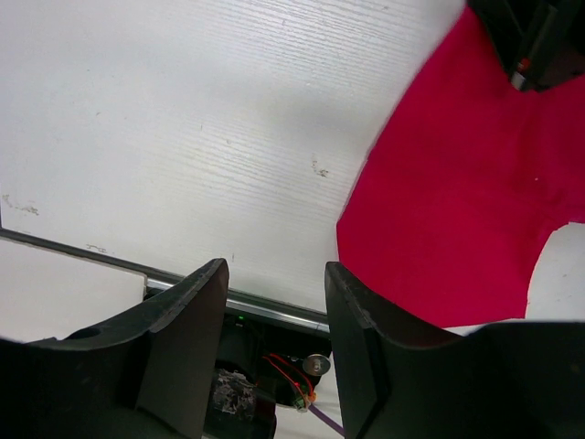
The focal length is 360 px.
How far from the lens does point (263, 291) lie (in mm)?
356

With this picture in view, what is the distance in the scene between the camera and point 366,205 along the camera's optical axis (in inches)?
12.32

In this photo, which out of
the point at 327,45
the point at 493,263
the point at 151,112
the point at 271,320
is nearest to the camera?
the point at 327,45

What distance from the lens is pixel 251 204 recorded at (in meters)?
0.322

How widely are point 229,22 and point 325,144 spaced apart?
118 mm

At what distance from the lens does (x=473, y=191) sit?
30.1cm

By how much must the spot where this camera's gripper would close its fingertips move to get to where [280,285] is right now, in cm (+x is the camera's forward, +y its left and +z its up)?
(20.3, 0.3, -4.3)

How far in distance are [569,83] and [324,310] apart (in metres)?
0.276

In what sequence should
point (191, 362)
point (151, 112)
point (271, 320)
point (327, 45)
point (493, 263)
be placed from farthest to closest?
point (271, 320) → point (493, 263) → point (151, 112) → point (327, 45) → point (191, 362)

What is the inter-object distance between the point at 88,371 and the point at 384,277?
314mm

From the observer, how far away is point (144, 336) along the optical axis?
0.070 m

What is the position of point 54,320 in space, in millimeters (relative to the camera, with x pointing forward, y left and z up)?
(382, 253, -103)

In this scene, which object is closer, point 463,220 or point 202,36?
point 202,36

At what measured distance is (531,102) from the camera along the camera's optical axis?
0.271 meters

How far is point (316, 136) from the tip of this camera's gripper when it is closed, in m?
0.174

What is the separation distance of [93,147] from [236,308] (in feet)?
0.655

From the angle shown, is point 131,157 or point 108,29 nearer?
point 108,29

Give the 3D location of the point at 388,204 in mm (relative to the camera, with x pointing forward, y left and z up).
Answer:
(310, -86, 18)

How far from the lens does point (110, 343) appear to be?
0.061 meters

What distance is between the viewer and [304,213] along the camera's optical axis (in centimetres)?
32.2

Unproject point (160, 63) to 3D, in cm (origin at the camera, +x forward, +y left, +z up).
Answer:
(28.1, 10.2, 12.8)

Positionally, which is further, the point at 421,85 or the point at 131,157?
the point at 131,157

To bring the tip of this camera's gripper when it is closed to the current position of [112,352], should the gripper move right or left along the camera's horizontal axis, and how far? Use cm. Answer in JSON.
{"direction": "left", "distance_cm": 2.2}

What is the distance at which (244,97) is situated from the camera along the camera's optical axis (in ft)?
0.943

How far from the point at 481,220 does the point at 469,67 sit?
0.128 metres

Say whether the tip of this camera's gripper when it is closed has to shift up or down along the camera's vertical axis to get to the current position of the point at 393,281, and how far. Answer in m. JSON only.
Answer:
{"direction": "down", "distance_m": 0.036}

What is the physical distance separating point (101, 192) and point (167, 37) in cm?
14.9
